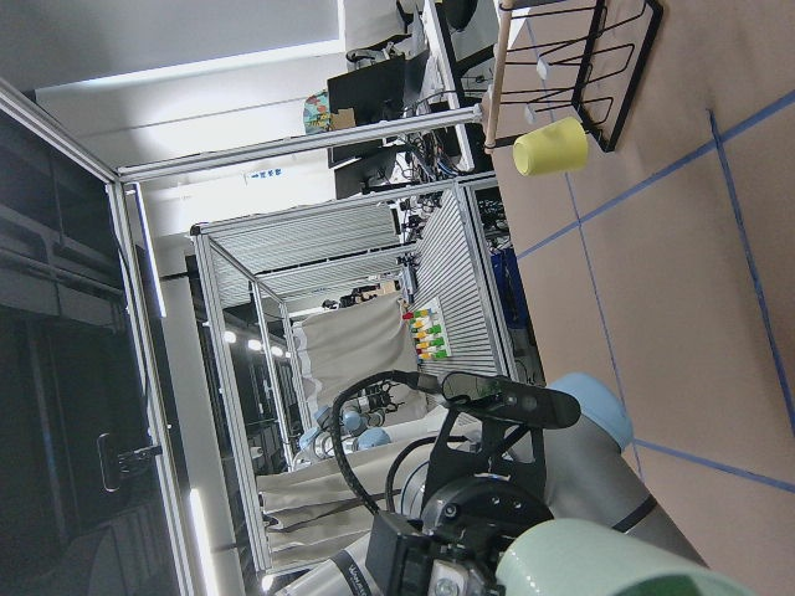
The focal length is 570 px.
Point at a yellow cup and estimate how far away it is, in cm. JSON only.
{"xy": [555, 148], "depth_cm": 79.3}
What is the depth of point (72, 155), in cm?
118.0
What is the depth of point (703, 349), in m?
0.758
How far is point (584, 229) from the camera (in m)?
1.033
